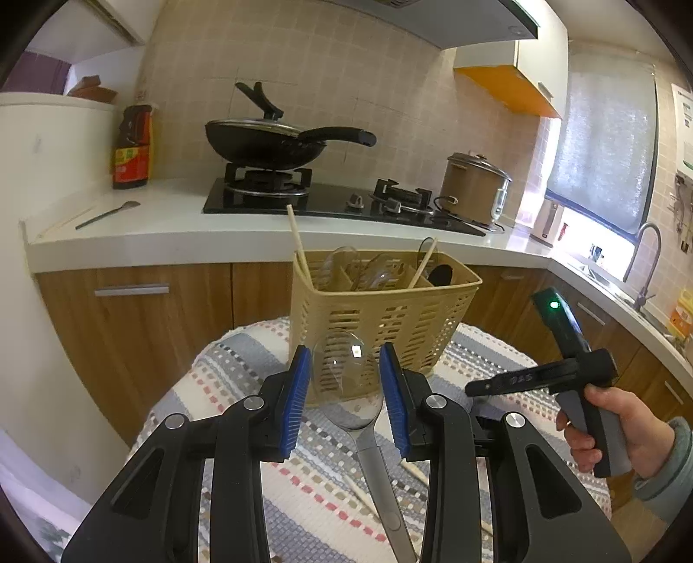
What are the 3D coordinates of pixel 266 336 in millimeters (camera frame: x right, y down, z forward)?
(-102, 64, 329)

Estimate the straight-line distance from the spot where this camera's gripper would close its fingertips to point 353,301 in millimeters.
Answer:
65

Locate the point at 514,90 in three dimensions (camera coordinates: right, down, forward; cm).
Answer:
(77.7, -90.9, 79.0)

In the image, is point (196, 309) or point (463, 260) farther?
point (463, 260)

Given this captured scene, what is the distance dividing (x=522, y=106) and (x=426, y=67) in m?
0.60

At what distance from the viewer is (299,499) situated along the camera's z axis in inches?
6.56

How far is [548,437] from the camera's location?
0.24 metres

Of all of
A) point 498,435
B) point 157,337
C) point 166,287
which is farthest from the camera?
point 157,337

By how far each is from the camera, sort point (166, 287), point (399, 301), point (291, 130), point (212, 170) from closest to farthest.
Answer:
point (399, 301)
point (166, 287)
point (291, 130)
point (212, 170)

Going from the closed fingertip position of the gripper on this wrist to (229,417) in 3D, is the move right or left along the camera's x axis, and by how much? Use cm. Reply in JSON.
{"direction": "left", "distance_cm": 3.5}

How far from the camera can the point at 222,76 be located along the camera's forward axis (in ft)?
1.96

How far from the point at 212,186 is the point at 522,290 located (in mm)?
1048

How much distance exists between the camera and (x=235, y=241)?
1.149 ft

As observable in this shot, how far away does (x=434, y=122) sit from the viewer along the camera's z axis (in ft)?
3.19

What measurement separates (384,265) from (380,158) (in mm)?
869

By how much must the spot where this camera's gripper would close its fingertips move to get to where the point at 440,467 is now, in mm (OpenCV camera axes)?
(24, 10, -78)

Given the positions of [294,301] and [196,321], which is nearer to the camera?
[294,301]

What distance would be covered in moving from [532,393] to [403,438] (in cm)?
37.6

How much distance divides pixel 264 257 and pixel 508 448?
1.239 feet

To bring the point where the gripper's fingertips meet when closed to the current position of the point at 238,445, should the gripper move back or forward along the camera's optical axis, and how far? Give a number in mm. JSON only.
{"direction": "back", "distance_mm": 72}

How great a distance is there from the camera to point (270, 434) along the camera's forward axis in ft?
0.22

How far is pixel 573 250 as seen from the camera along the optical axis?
111.8cm

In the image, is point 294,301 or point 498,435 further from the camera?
point 294,301

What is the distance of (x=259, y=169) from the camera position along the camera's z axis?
1.933ft

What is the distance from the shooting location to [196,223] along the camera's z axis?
344mm

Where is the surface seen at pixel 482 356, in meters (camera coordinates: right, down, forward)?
(0.215, 0.109, 0.372)

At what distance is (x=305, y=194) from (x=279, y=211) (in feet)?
0.62
